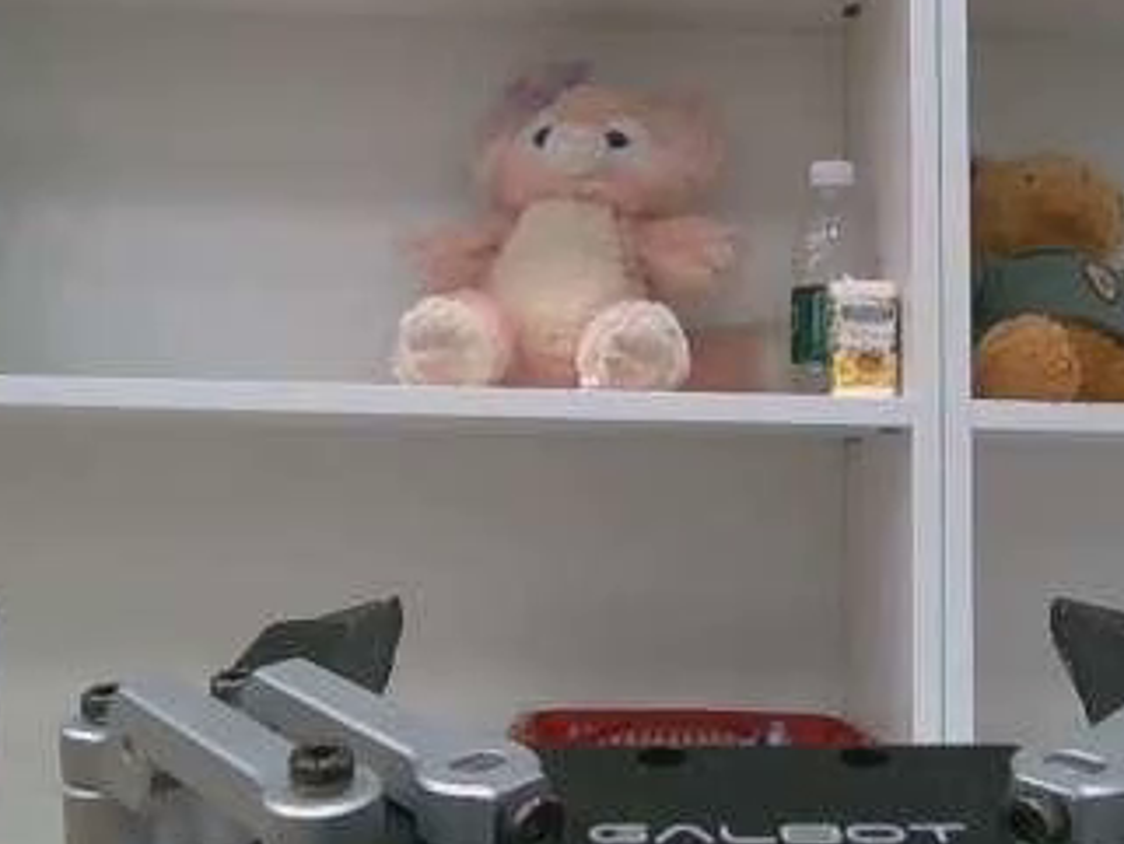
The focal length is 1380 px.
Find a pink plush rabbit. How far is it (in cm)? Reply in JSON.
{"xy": [551, 292], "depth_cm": 95.8}
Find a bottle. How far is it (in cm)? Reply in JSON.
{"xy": [831, 246], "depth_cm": 97.5}
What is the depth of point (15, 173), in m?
1.09
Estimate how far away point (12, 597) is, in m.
1.04
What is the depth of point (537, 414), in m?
0.85
